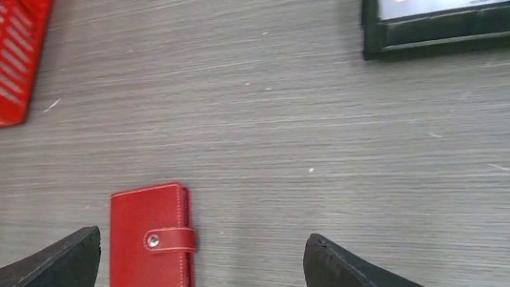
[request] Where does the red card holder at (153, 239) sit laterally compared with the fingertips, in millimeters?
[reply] About 42 mm left, I think.
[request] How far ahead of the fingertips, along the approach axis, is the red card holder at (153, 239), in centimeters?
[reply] About 8.9 cm, forward only.
